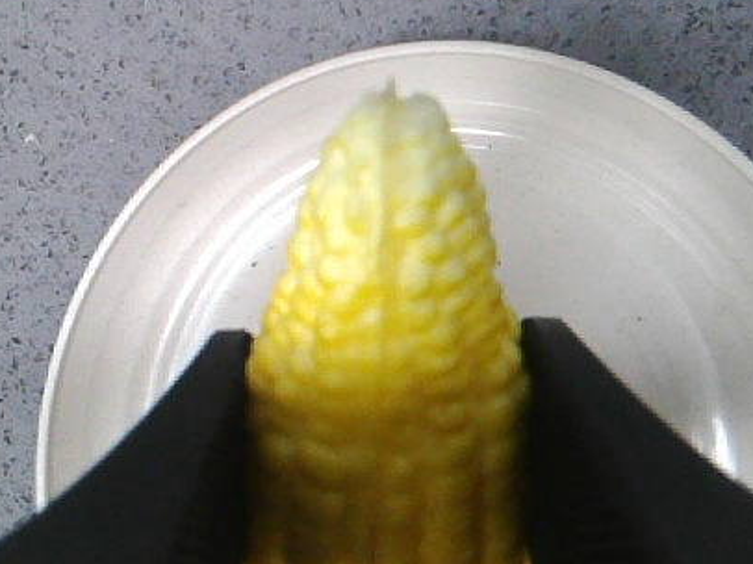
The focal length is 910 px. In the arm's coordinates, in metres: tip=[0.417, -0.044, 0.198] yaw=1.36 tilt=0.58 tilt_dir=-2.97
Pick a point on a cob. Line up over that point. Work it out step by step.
Cob: pixel (388, 379)
Spot straight below the gripper: (383, 394)
Offset right in the picture ≈ 0.006 m
Offset up in the picture ≈ 0.003 m
Picture right, in the arm's axes = (cos(yaw), sin(yaw)) = (cos(1.36), sin(1.36)) = (0.209, 0.978)
Picture up, in the arm's axes = (-sin(yaw), cos(yaw)) = (-0.978, 0.209)
Move = offset right × picture right + offset up × picture up = 0.006 × (0.209, 0.978) + 0.003 × (-0.978, 0.209) = (-0.002, 0.006) m
New position = tip + move = (0.417, -0.044) + (-0.002, 0.006) = (0.415, -0.038) m
Length of the move = √((-0.002)² + 0.006²) = 0.006 m
Lined up before moving (within 0.02 m)? 0.006 < 0.02, so yes
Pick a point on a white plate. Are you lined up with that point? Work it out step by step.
White plate: pixel (642, 232)
Spot straight below the gripper: (383, 394)
Offset right in the picture ≈ 0.041 m
Offset up in the picture ≈ 0.029 m
Picture right, in the arm's axes = (cos(yaw), sin(yaw)) = (cos(1.36), sin(1.36)) = (0.209, 0.978)
Picture up, in the arm's axes = (-sin(yaw), cos(yaw)) = (-0.978, 0.209)
Move = offset right × picture right + offset up × picture up = 0.041 × (0.209, 0.978) + 0.029 × (-0.978, 0.209) = (-0.020, 0.046) m
New position = tip + move = (0.417, -0.044) + (-0.020, 0.046) = (0.397, 0.002) m
Length of the move = √((-0.020)² + 0.046²) = 0.050 m
Lined up (within 0.02 m)? 0.050 ≥ 0.02, so no
